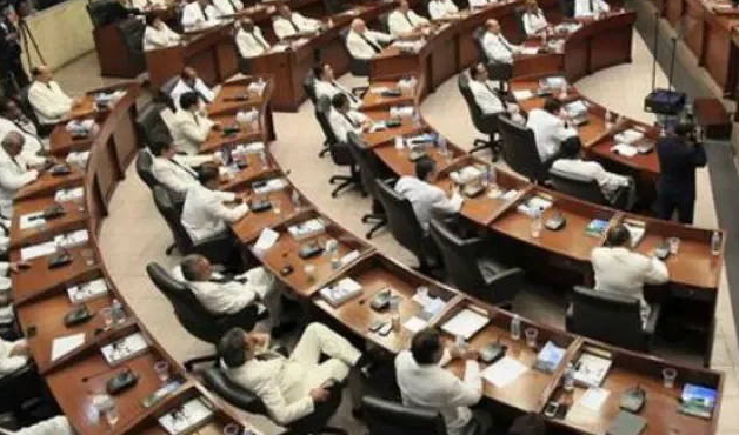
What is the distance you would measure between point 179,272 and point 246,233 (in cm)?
86

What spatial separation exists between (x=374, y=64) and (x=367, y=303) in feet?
19.0

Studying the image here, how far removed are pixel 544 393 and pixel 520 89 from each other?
224 inches

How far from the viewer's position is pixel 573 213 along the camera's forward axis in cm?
691

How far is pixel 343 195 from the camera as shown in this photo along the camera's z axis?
9364 millimetres

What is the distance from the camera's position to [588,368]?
4986mm

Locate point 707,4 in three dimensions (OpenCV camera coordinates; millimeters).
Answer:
(4919, -3105, 11961)

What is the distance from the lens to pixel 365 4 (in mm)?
15075

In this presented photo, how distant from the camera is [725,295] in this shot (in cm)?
700

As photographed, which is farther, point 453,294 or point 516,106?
point 516,106

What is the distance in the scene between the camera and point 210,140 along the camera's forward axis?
9.13m

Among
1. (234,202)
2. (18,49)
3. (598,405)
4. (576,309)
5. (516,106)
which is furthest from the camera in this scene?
(18,49)

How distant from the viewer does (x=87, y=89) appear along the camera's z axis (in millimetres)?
13559

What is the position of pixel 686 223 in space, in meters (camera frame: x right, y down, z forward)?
(2.76, 0.06, 7.14)

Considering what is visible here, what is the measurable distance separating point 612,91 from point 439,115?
8.50 ft

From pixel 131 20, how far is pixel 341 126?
6191 millimetres

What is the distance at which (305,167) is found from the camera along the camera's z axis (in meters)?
10.1

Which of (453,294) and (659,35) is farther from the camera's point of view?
(659,35)

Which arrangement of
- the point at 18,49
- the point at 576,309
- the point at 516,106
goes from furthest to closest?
the point at 18,49
the point at 516,106
the point at 576,309

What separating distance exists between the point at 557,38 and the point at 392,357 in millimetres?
7421

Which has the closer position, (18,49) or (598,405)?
(598,405)

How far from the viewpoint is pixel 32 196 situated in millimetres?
7964

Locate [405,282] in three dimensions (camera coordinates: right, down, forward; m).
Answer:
(0.27, 0.49, 6.13)
